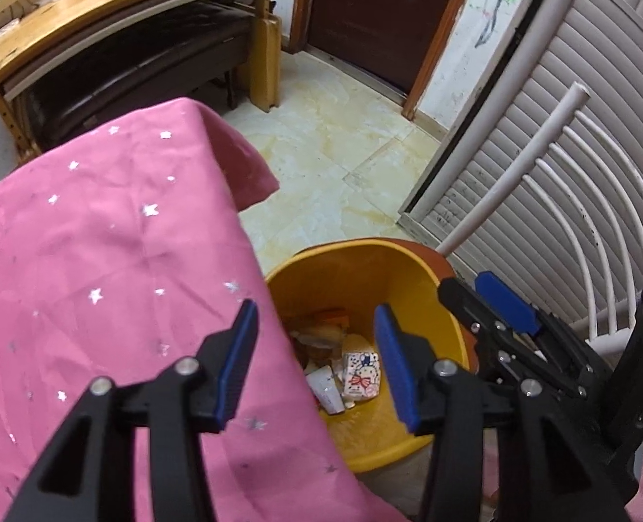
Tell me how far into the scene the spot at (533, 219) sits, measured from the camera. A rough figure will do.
Roughly 67 centimetres.

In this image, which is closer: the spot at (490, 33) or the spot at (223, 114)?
The spot at (490, 33) is the nearer one.

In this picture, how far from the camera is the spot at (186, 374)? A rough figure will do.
The spot at (186, 374) sits about 7 centimetres away.

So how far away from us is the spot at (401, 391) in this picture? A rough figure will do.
8 centimetres or so.

